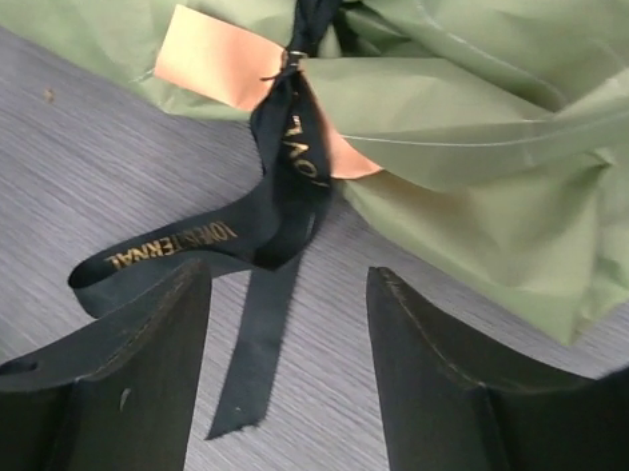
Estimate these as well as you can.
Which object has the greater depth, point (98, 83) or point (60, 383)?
point (98, 83)
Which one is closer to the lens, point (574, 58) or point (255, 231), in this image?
point (574, 58)
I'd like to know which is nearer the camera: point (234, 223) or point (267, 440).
point (234, 223)
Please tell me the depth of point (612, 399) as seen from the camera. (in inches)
1.6 inches
